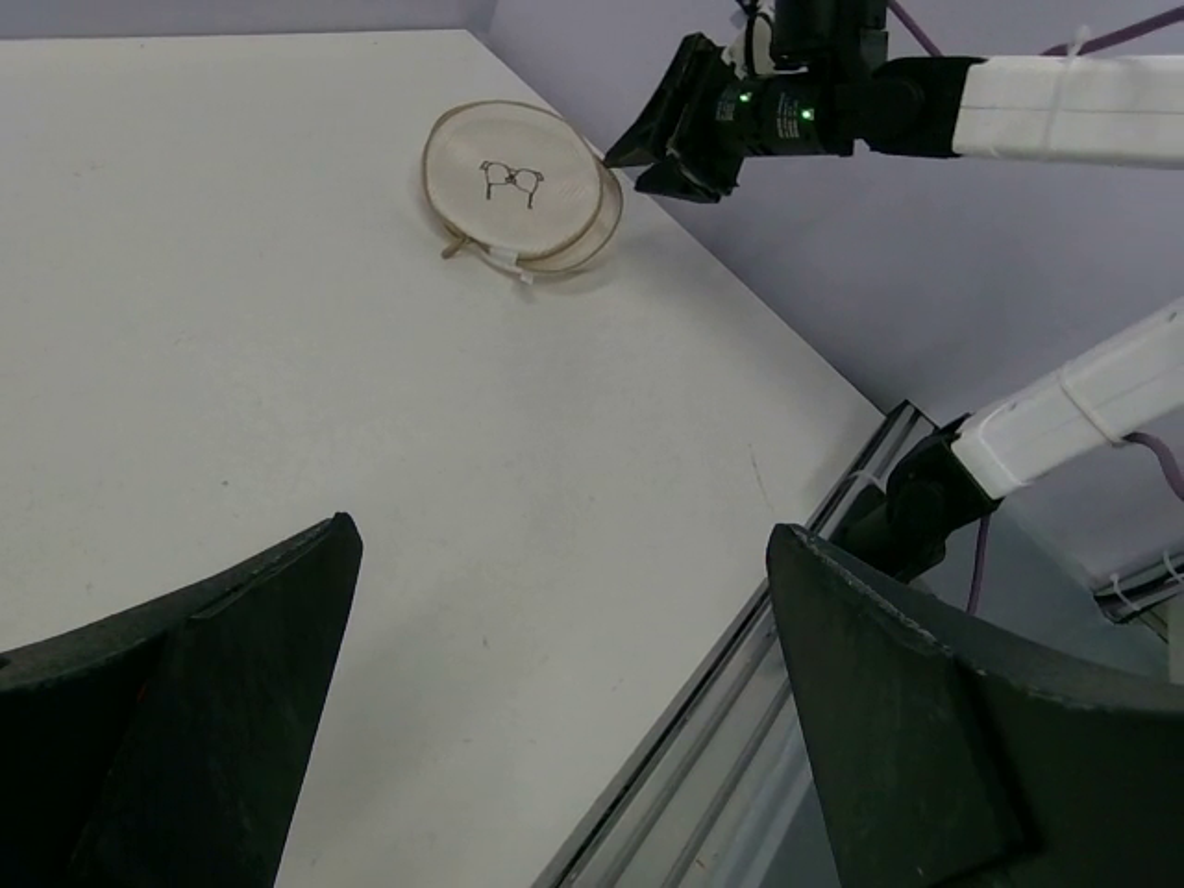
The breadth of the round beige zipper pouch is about 19.4 cm.
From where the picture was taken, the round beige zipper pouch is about 64.3 cm away.
